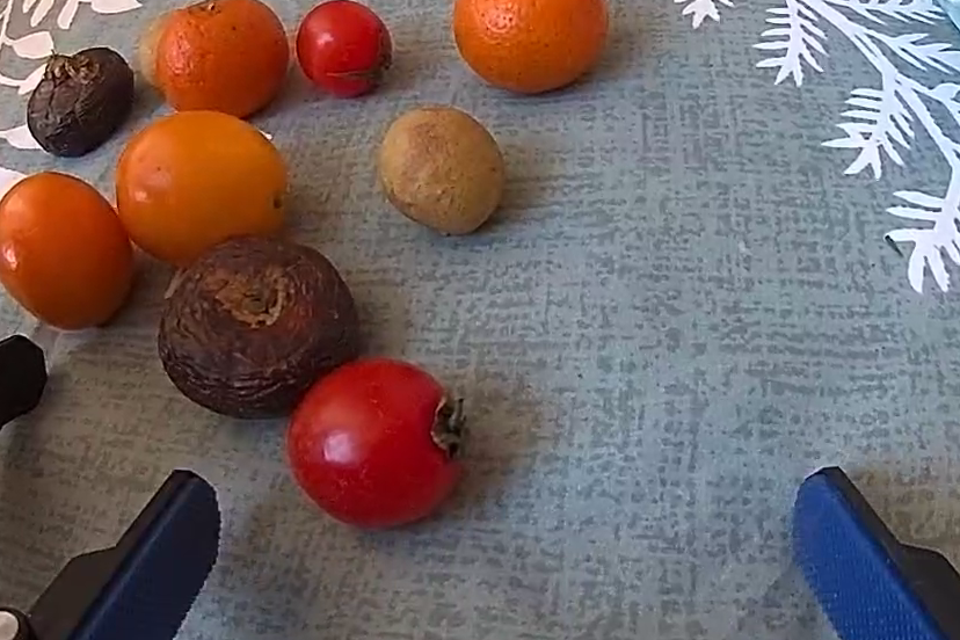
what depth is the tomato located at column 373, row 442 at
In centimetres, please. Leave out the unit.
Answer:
10.6
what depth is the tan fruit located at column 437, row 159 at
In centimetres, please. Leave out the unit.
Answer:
14.2
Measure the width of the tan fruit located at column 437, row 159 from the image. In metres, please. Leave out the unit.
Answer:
0.027
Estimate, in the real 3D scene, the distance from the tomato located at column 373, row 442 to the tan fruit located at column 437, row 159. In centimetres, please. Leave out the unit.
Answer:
6.1
